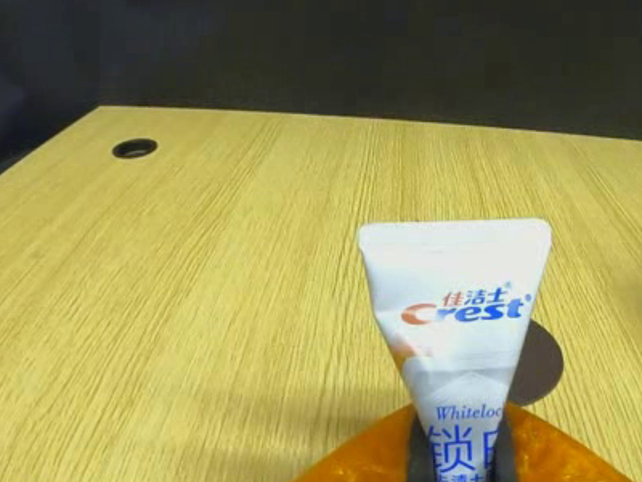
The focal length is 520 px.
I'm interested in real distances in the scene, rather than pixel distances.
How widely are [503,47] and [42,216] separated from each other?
527mm

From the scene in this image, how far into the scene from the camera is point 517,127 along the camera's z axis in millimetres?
572

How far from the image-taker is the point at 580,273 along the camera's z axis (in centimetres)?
38.2

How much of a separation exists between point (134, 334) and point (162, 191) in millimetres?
204

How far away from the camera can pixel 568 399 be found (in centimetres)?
27.8

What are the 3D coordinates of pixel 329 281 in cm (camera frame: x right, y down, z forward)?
(0.6, 3.6, 39.6)

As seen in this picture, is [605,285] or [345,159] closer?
[605,285]

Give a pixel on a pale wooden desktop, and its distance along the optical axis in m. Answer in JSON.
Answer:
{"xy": [106, 323], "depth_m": 0.354}

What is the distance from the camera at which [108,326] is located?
352 millimetres

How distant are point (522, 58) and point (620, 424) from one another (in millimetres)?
442

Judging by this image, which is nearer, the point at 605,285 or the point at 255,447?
the point at 255,447

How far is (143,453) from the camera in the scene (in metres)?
0.264

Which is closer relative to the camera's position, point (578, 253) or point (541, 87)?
point (578, 253)

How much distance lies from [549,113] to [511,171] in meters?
0.115

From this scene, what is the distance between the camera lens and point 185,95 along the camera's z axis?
594 millimetres

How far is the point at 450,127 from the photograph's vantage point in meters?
0.575

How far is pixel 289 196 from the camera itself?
19.23 inches

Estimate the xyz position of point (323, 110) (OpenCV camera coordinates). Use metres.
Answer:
(-0.001, -0.176, 0.597)
